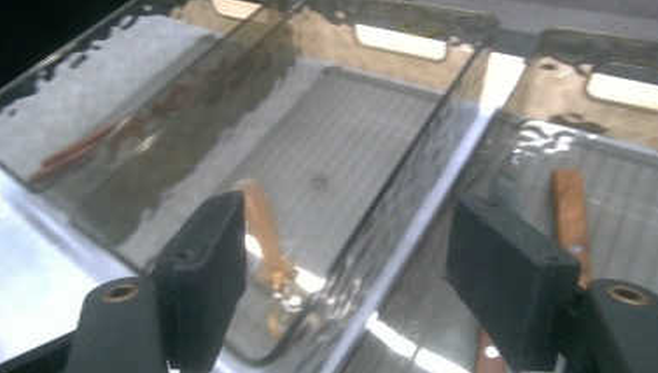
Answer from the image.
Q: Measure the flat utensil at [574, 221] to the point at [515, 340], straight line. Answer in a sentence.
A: Going straight from the flat utensil at [574, 221] to the point at [515, 340] covers 199 millimetres.
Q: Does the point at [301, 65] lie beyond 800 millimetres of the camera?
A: nope
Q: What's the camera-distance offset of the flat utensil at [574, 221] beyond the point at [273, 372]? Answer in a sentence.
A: Behind the point at [273, 372], at a greater camera distance, sits the flat utensil at [574, 221], by 78 millimetres.
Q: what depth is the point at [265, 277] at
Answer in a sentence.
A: Looking through the camera, the point at [265, 277] is about 251 millimetres away.
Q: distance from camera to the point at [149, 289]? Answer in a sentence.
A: From where the picture was taken, the point at [149, 289] is about 64 millimetres away.
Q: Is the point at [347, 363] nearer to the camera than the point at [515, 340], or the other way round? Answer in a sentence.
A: In the depth comparison of the point at [515, 340] and the point at [347, 363], the closer one is the point at [515, 340].
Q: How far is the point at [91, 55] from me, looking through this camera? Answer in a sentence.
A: The image puts the point at [91, 55] at a depth of 360 millimetres.
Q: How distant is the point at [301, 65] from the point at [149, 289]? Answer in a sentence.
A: The segment joining the point at [149, 289] and the point at [301, 65] has a length of 314 millimetres.
